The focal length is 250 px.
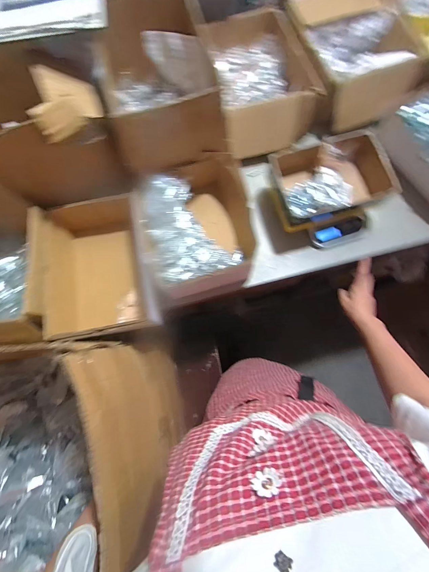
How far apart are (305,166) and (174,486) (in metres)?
0.698

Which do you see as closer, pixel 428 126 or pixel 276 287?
pixel 428 126

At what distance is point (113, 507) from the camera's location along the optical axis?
0.331 metres

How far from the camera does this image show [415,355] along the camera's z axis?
1.091m

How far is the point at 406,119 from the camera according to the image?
60.0 cm

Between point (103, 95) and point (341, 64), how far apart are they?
2.035ft

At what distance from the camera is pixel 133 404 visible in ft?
1.494

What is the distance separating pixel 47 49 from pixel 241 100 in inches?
19.38

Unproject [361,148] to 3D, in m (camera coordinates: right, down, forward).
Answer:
(0.367, -0.344, 0.603)

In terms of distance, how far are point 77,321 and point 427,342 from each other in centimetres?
130.8

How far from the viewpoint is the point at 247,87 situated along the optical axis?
0.708 m

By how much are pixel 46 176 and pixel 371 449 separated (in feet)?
2.308

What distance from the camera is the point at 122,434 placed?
15.49 inches

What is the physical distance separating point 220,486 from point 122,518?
211 mm

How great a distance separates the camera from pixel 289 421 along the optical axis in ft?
1.116

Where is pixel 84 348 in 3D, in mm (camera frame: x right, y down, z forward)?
(-211, 102, 404)

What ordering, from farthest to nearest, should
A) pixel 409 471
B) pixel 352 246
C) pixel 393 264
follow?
1. pixel 393 264
2. pixel 352 246
3. pixel 409 471

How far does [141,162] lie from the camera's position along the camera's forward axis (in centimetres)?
65.1

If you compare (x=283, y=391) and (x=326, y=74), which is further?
(x=326, y=74)

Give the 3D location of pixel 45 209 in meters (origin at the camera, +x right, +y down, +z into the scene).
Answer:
(-0.383, -0.174, 0.558)

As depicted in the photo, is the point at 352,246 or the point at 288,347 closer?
the point at 352,246

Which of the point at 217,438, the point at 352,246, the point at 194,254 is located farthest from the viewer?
the point at 352,246

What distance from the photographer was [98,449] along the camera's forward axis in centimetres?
33.6
